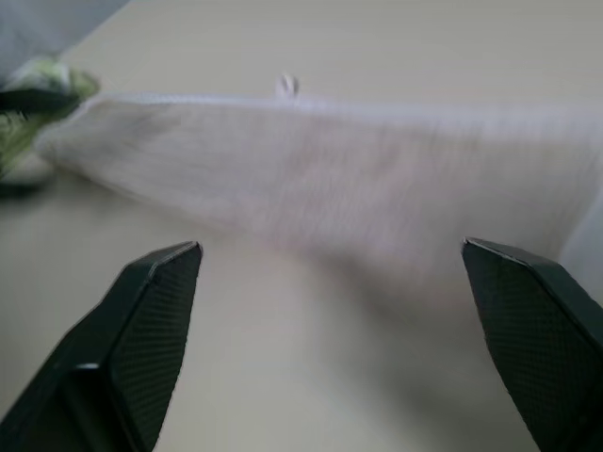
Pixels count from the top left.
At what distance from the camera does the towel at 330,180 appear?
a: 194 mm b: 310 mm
a
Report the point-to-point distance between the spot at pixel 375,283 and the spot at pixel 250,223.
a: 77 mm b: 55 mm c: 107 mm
a
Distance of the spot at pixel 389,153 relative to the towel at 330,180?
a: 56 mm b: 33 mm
b
